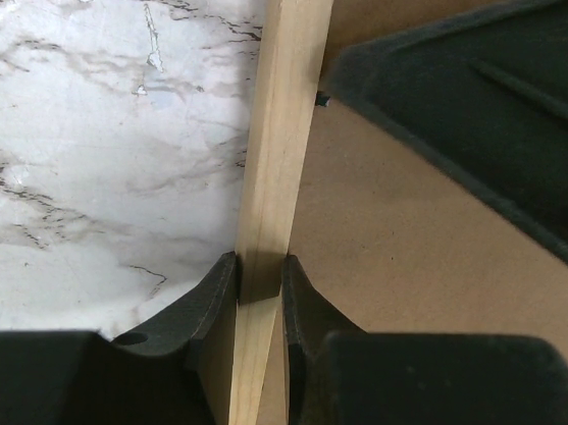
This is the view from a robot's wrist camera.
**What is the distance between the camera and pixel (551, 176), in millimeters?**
84 mm.

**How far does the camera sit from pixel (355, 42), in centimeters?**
12.2 cm.

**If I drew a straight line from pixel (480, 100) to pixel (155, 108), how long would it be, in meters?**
0.089 m.

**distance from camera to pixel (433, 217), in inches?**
6.4 in.

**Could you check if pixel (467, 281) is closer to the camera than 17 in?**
Yes.

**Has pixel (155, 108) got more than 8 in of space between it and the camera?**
No.

